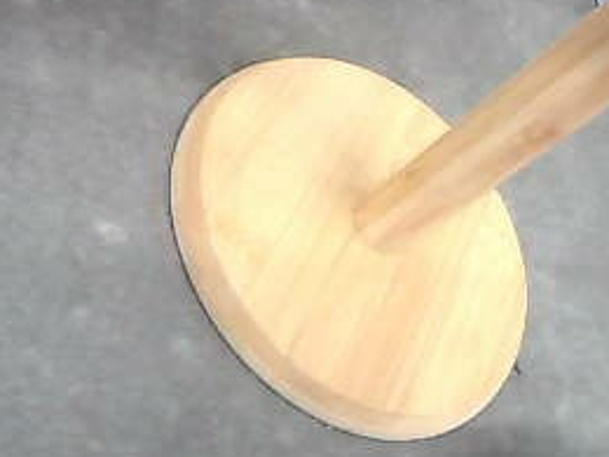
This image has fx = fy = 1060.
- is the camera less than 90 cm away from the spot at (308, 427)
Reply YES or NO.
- YES
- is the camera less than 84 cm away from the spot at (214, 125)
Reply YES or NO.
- YES
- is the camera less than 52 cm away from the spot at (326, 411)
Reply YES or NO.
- YES
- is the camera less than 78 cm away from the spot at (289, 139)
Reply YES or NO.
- YES
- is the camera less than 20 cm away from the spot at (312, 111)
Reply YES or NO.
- NO
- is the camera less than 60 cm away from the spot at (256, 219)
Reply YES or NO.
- YES
